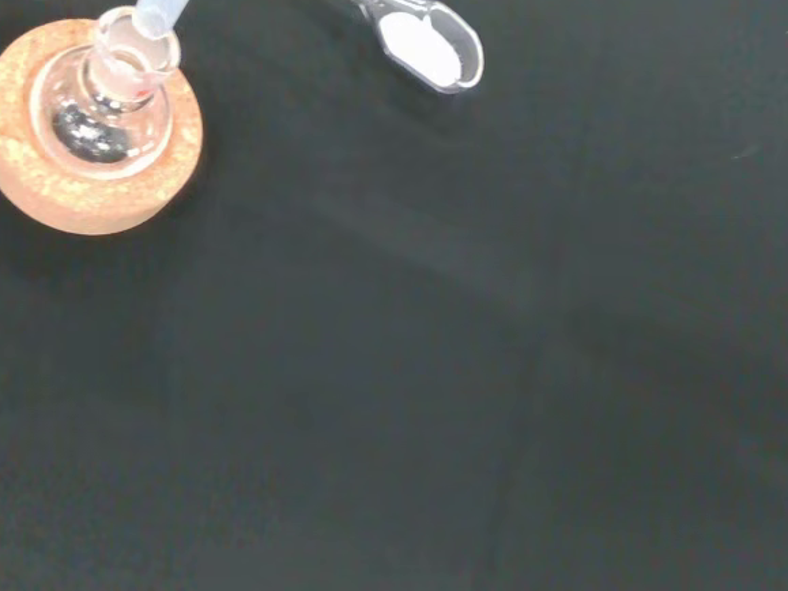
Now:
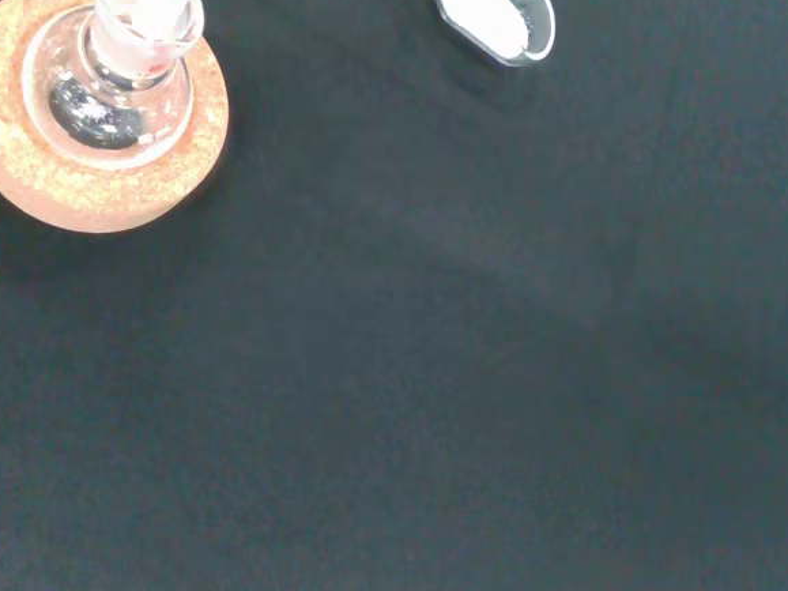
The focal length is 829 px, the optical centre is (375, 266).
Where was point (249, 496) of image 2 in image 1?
[227, 459]
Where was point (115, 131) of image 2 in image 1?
[107, 148]
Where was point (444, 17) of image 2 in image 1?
[387, 52]
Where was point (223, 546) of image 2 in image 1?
[206, 501]
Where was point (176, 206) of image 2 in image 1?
[160, 211]
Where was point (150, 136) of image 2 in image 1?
[137, 150]
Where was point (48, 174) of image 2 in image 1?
[53, 183]
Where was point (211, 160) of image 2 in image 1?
[188, 171]
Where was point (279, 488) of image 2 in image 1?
[253, 452]
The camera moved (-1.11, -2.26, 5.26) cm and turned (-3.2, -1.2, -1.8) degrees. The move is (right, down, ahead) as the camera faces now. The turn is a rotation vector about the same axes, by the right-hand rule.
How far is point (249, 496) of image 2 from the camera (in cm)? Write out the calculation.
In image 1: (227, 459)
Lens distortion: small
With the camera's turn undone = (227, 459) rotated by (3.2, 1.2, 1.8) degrees = (241, 406)
Disparity in y = 406 − 496 = -90 px
Pixels from centre = 406 − 266 = 140 px
Depth = (focal length × move down − pixels from centre × move ahead) ÷ disparity = (829 × (-2.26) − 140 × 5.26) ÷ (-90) = (-1873.54 − 736.4) ÷ (-90) = -2609.94 ÷ (-90) = 29.0 cm
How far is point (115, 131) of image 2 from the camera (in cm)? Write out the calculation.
In image 1: (107, 148)
Lens distortion: small
With the camera's turn undone = (107, 148) rotated by (3.2, 1.2, 1.8) degrees = (128, 93)
Disparity in y = 93 − 131 = -38 px
Pixels from centre = 93 − 266 = -173 px
Depth = (focal length × move down − pixels from centre × move ahead) ÷ disparity = (829 × (-2.26) − (-173) × 5.26) ÷ (-38) = (-1873.54 − (-909.98)) ÷ (-38) = -963.56 ÷ (-38) = 25.4 cm
